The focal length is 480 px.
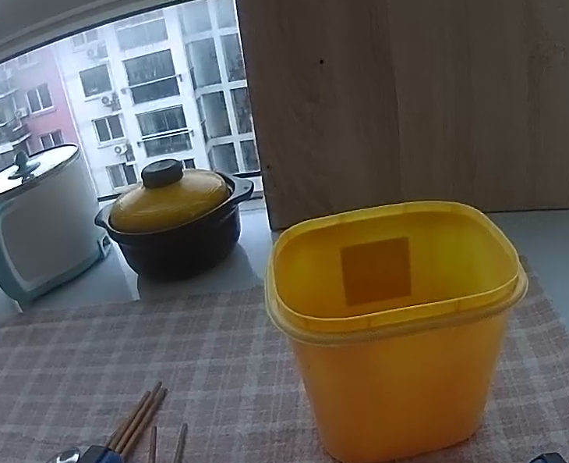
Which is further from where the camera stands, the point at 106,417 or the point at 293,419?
the point at 106,417

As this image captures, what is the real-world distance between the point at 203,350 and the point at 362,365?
0.234 metres

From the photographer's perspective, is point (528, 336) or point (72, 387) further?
point (72, 387)

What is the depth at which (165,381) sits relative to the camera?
16.14 inches

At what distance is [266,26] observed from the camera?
53.4 cm

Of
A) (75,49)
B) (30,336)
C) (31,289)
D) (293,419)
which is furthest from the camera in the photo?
(75,49)

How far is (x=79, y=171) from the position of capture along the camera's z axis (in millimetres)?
603

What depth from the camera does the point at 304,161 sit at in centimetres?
59.1

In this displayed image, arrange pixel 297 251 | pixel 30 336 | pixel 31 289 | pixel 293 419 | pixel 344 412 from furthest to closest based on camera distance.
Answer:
pixel 31 289 → pixel 30 336 → pixel 293 419 → pixel 297 251 → pixel 344 412

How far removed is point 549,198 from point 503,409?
1.210 feet

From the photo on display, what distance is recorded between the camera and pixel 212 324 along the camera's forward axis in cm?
47.1

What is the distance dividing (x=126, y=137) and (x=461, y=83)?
504 mm

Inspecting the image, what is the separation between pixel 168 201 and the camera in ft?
1.747

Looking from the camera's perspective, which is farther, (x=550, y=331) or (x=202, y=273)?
(x=202, y=273)

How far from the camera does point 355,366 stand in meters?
0.241

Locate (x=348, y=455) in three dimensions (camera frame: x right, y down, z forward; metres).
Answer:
(0.042, 0.150, 0.295)

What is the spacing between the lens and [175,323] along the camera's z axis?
1.588 ft

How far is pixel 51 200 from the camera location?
558 mm

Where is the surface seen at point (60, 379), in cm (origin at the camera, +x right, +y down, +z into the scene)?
(-23.1, 14.1, 43.3)

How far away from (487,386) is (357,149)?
1.208ft

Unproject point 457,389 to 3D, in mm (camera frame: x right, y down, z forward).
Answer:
(103, 92, 261)

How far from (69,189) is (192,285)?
21.7cm

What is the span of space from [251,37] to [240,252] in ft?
0.863
